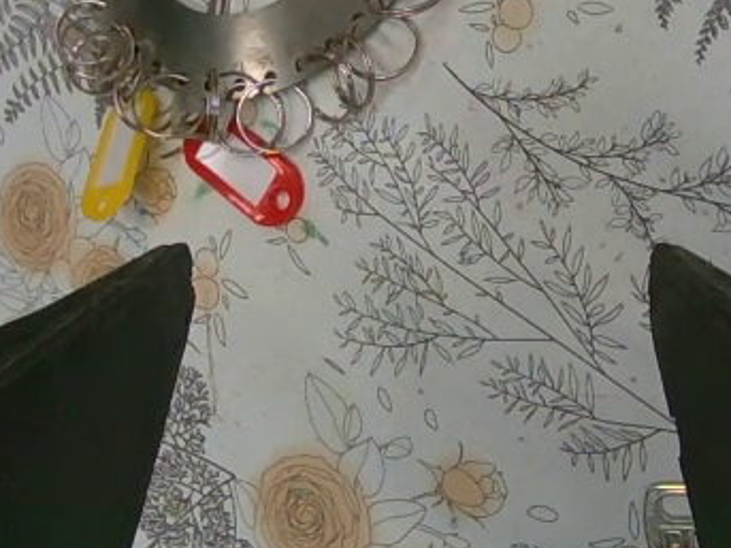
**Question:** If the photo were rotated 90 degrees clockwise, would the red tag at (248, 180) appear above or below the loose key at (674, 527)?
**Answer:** above

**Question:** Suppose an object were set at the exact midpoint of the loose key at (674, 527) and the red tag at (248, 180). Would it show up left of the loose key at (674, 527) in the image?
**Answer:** yes

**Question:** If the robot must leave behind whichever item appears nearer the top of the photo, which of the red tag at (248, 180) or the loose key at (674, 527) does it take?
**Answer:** the loose key

